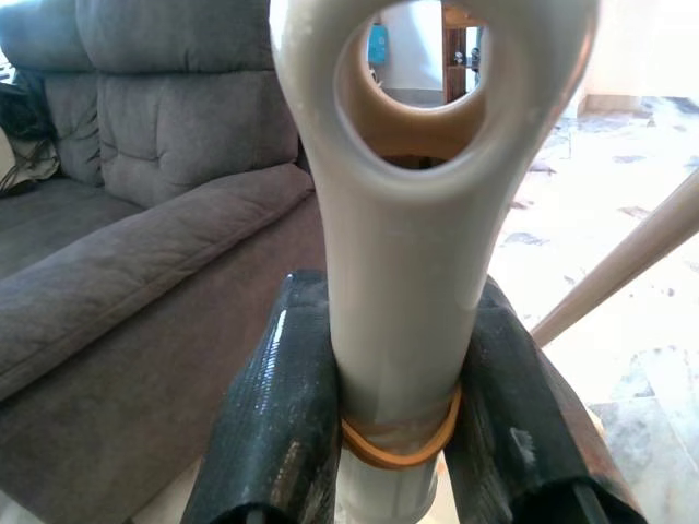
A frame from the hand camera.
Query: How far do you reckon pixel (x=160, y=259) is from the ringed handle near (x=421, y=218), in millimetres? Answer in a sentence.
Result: Pixel (x=160, y=259) and the ringed handle near (x=421, y=218) are 699 millimetres apart.
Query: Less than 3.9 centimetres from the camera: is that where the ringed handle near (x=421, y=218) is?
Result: No
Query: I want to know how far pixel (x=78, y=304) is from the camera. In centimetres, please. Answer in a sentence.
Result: Along the camera's viewing axis, pixel (x=78, y=304) is 60.8 centimetres out.
